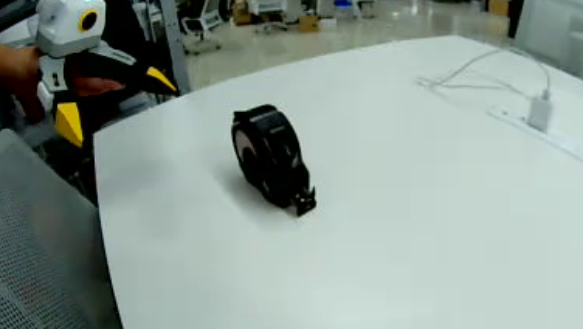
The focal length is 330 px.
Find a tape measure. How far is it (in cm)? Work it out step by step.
Position in the image: (265, 140)
Opposite edges: (254, 108), (286, 207)
Size in pixels = √((286 − 254)² + (207 − 108)²) = 104 px
Real size ≈ 10.2 cm
Distance = focal length × real size ÷ size in pixels = 330 × 10.2 ÷ 104 = 32.4 cm
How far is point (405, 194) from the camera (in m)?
0.316
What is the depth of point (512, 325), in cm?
19.5
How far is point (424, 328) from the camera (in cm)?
20.5
